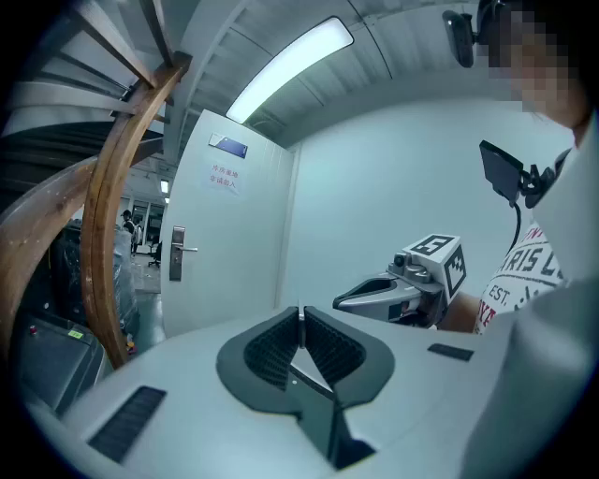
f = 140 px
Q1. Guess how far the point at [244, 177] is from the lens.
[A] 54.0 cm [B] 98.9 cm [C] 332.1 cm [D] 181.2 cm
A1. [B] 98.9 cm

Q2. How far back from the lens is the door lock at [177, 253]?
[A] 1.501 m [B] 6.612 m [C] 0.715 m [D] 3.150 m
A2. [C] 0.715 m

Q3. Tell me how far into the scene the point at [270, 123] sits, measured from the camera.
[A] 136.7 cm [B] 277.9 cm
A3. [A] 136.7 cm

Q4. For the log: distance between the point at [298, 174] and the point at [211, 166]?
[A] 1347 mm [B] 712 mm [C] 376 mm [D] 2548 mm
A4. [B] 712 mm

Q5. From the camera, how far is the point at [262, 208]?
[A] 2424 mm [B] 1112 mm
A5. [B] 1112 mm

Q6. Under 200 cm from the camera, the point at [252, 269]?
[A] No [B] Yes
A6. [B] Yes

